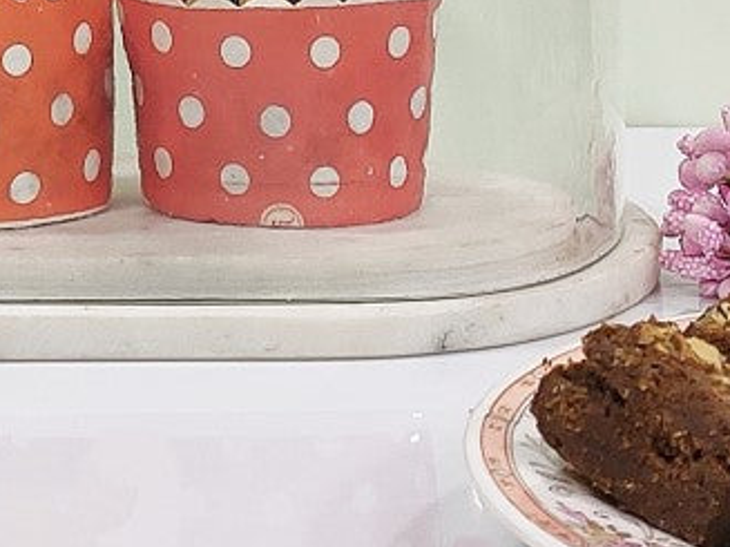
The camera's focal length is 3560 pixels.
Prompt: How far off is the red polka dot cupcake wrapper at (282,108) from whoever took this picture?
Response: 769mm

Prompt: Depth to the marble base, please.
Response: 745mm

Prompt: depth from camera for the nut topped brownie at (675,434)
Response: 594mm

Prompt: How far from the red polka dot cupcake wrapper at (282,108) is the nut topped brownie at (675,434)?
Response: 189mm

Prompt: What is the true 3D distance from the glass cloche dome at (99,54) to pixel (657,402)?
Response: 213mm

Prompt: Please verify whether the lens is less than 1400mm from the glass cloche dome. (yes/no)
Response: Yes

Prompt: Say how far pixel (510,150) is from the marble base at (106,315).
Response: 110mm

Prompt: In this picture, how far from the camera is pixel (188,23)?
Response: 773mm

